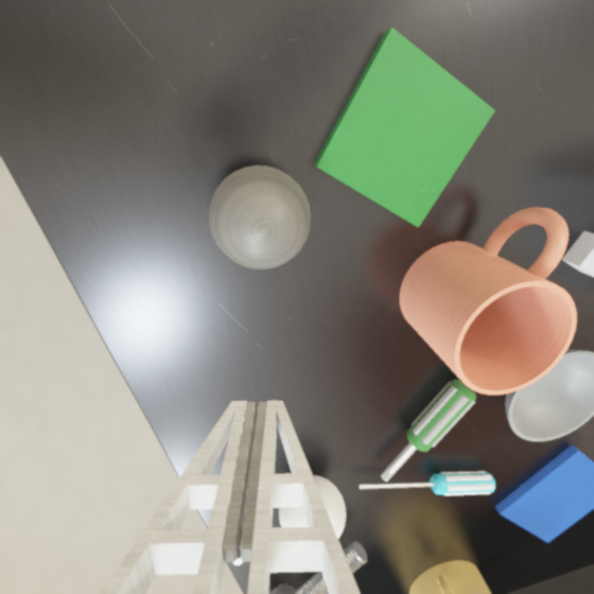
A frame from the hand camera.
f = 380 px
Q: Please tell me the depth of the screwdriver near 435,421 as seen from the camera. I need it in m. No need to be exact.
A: 0.32 meters
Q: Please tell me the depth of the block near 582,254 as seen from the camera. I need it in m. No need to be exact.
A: 0.28 meters
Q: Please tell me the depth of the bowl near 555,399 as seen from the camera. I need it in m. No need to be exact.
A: 0.35 meters
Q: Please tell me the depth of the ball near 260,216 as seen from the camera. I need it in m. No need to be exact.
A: 0.19 meters
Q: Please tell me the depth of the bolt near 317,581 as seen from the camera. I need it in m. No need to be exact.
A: 0.37 meters
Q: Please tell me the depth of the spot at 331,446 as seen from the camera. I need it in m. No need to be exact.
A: 0.34 meters
